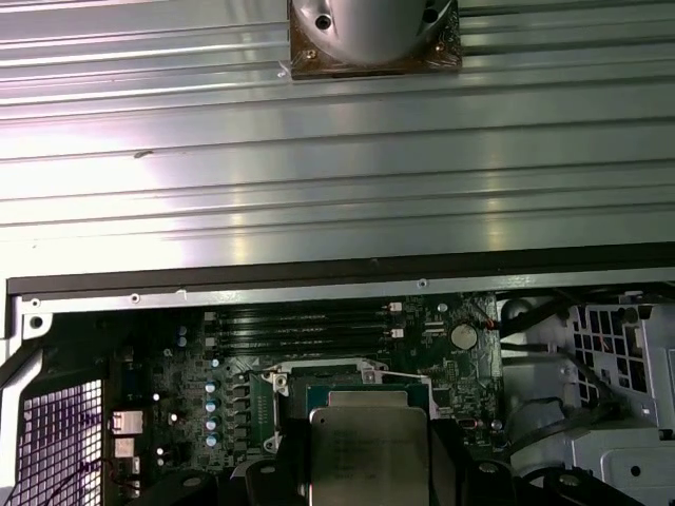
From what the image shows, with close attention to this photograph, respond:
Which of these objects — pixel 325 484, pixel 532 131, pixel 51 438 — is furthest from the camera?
pixel 532 131

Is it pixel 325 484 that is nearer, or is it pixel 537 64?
pixel 325 484

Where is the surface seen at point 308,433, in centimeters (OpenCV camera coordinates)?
(-1.0, 6.2, 14.8)

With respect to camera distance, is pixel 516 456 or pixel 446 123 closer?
pixel 516 456

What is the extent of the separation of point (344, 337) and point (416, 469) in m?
0.194

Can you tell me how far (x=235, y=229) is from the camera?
389 mm

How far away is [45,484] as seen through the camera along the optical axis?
0.812 feet

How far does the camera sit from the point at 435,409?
0.333 metres

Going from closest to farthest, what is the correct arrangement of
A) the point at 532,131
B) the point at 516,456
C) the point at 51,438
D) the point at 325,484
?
the point at 325,484, the point at 51,438, the point at 516,456, the point at 532,131

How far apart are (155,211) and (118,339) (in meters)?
0.144

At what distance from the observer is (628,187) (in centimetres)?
37.5

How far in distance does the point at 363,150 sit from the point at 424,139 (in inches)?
2.27

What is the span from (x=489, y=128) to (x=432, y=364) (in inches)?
8.74

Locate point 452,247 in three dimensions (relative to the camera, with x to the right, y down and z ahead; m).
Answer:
(0.106, -0.011, 0.378)

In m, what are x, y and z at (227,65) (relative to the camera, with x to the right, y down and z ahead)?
(-0.106, -0.188, 0.404)

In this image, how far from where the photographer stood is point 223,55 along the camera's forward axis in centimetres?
40.5

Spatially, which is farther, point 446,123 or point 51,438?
point 446,123

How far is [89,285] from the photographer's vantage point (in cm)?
20.1

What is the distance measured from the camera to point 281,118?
1.305ft

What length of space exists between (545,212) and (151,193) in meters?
0.367

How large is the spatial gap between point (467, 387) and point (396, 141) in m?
0.226

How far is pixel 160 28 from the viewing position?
41.0 cm

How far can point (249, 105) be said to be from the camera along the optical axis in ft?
1.313
